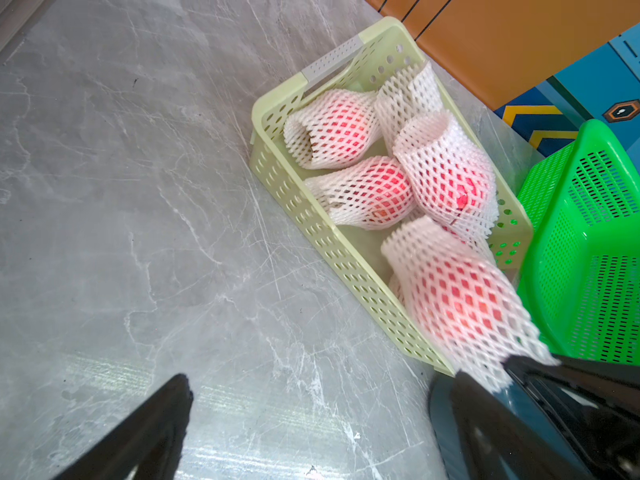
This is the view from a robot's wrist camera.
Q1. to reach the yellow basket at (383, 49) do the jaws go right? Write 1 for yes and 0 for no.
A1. 1

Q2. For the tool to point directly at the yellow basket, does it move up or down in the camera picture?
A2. up

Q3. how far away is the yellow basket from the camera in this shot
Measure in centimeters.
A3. 29.8 centimeters

